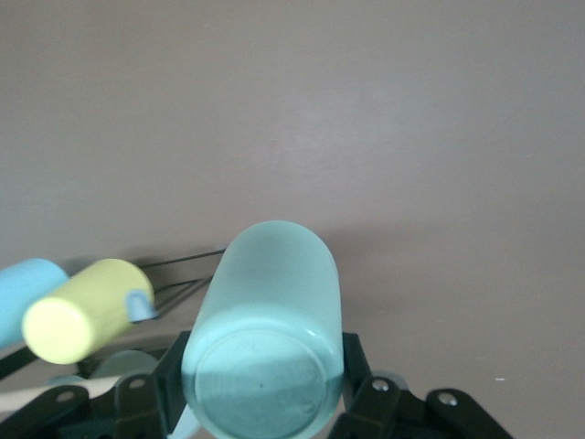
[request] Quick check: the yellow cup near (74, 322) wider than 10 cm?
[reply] No
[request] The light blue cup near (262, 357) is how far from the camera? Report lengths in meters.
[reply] It's about 0.116 m away.
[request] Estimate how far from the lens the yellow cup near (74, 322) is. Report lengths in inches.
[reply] It's about 11.0 in away.
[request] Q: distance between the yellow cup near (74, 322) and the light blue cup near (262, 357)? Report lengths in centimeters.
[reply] About 23.6 cm.
